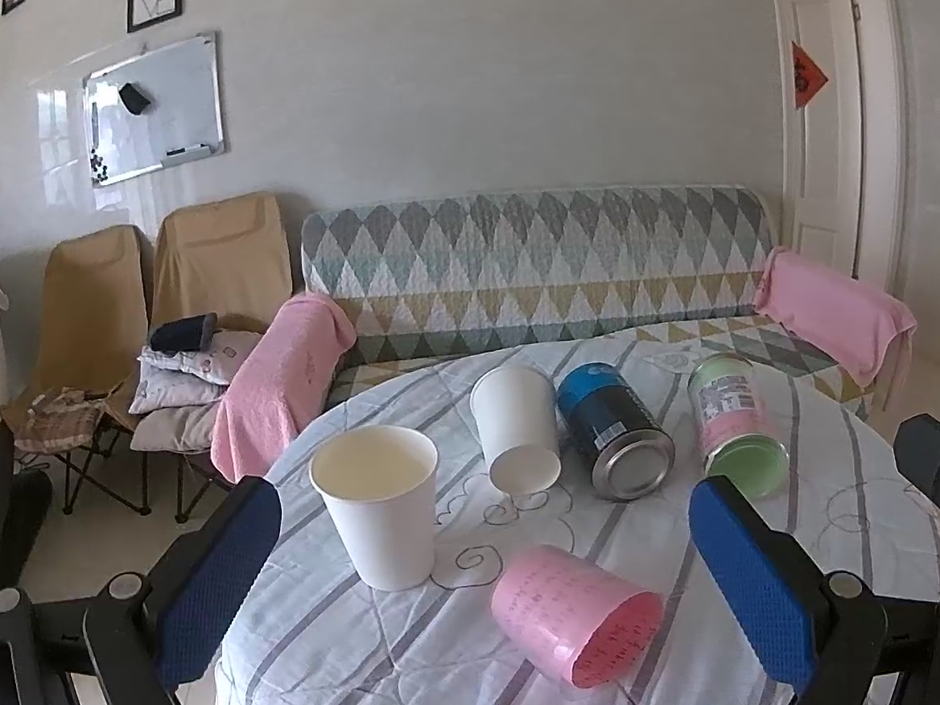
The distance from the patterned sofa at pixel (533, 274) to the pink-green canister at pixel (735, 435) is 116.7 cm.
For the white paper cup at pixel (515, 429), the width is 6.0 cm.
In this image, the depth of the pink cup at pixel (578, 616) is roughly 19.0 cm.
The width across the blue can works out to 5.8 cm.
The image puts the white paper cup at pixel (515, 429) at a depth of 34.4 cm.
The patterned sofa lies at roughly 143.5 cm from the camera.
